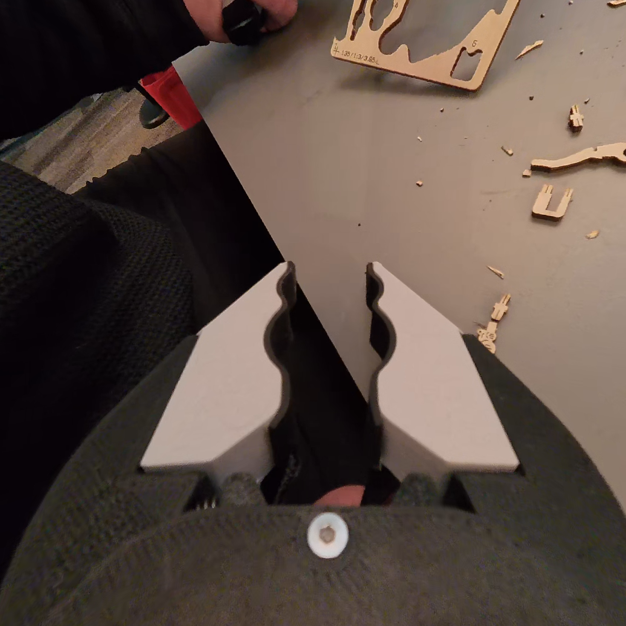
Input: The surface at (x=142, y=180) — depth?
Output: around 0.291 m
Input: Please tell me the depth of the surface at (x=2, y=405) as seen from the camera.
Output: around 0.135 m
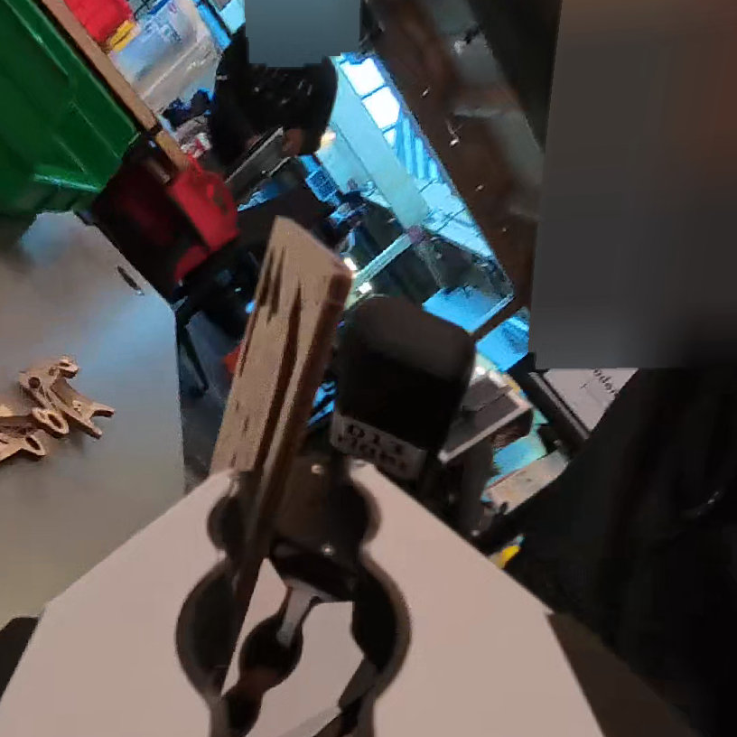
Input: The surface at (x=75, y=292) — depth?
Output: around 0.537 m
Input: Please tell me the depth of the surface at (x=551, y=622) as seen from the camera.
Output: around 0.090 m
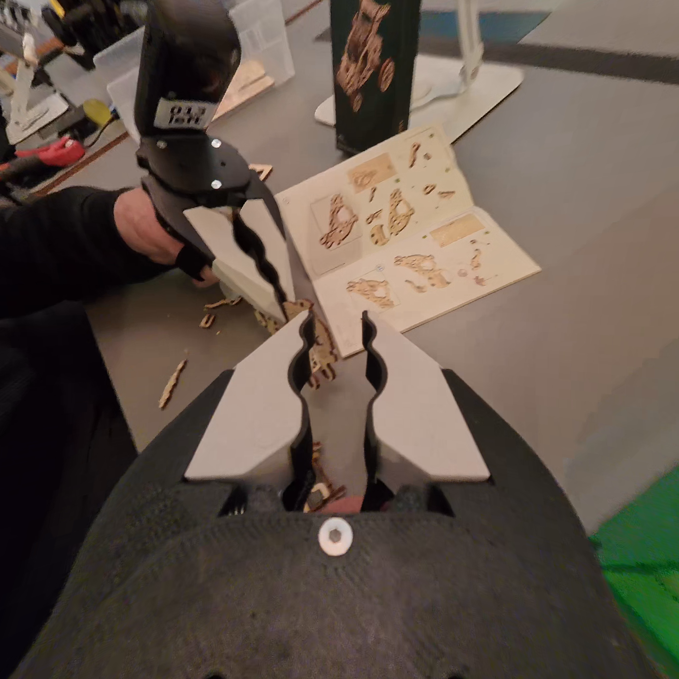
Input: The surface at (x=617, y=114) — depth?
Output: around 0.269 m
Input: Please tell me the depth of the surface at (x=108, y=61) as seen from the camera.
Output: around 0.499 m
